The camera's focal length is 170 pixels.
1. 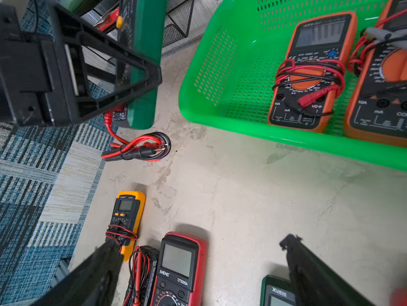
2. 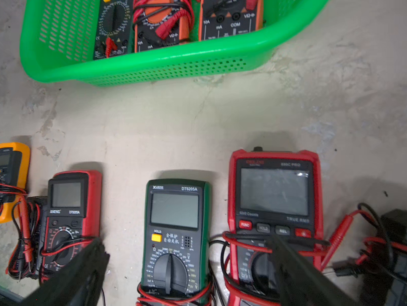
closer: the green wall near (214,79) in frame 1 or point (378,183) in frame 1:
Point (378,183) in frame 1.
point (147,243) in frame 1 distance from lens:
38.2 cm.
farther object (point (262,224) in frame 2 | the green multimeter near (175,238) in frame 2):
The green multimeter near (175,238) in frame 2.
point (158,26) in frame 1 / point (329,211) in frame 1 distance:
27.8 cm.
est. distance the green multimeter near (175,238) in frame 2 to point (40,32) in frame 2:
33.9 cm.
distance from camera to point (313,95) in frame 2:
21.7 cm.
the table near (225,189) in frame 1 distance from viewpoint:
31.7 cm.
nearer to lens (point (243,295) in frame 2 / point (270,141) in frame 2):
Point (243,295) in frame 2.
